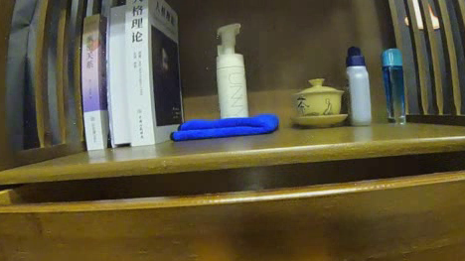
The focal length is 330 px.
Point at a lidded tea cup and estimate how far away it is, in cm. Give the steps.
Location: (319, 102)
Opposite edges: (293, 103), (342, 103)
Size in the image = 342 - 293 = 49 px
True size: about 7.1 cm
Depth = focal length * true size / size in the image = 330 * 7.1 / 49 = 47.8 cm
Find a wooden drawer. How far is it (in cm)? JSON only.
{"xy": [259, 246], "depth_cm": 14.1}
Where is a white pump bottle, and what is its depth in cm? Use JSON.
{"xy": [231, 72], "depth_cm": 44.9}
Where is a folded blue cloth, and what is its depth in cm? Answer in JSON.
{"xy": [226, 126], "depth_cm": 42.4}
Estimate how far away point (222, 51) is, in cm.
45.7
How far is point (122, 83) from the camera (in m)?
0.396
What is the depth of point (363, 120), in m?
0.457
